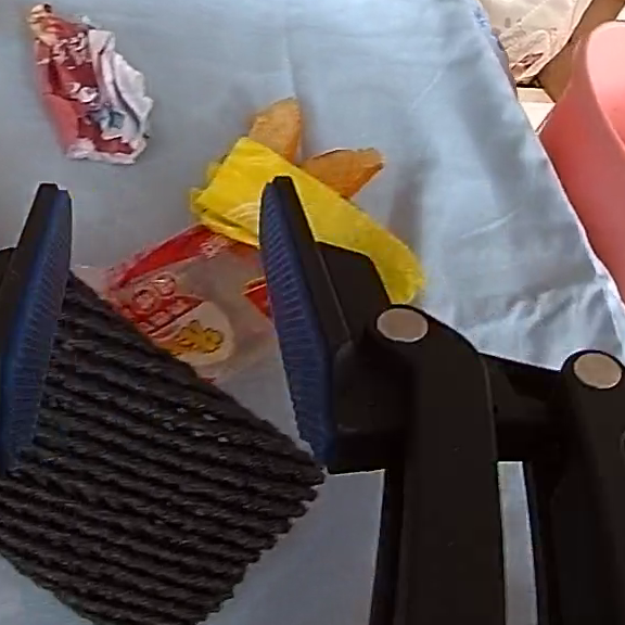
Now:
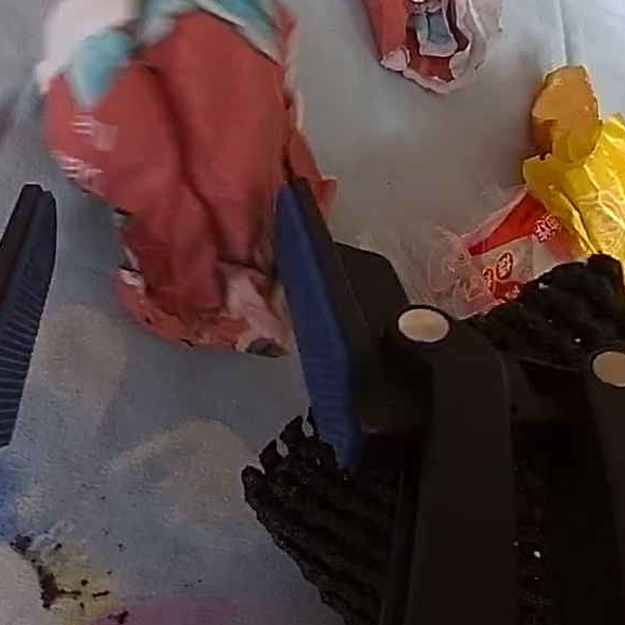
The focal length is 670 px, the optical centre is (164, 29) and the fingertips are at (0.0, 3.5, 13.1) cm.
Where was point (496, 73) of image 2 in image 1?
[200, 130]
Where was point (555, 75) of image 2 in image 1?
[261, 114]
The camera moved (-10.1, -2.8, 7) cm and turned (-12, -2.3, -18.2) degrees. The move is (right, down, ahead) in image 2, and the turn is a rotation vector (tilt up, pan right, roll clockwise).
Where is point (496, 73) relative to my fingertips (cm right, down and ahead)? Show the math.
In image 1: (200, 130)
Lens distortion: too large to triangulate
Estimated depth ≈ 22.5 cm
Right of the camera ≈ 12.2 cm
Down from the camera ≈ 1.6 cm
Offset = (right, down, depth) − fingertips = (12.2, 1.6, 22.5) − (0.0, 3.5, 13.1) = (12.2, -1.9, 9.4) cm
If I closed now, would that point be between the fingertips? no
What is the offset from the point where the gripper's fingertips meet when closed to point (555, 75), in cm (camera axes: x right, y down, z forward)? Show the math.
In image 1: (261, 114)
Lens distortion: too large to triangulate
Estimated depth ≈ 22.7 cm
Right of the camera ≈ 15.1 cm
Down from the camera ≈ 1.8 cm
Offset = (right, down, depth) − fingertips = (15.1, 1.8, 22.7) − (0.0, 3.5, 13.1) = (15.1, -1.7, 9.6) cm
If I closed now, would that point be between the fingertips? no
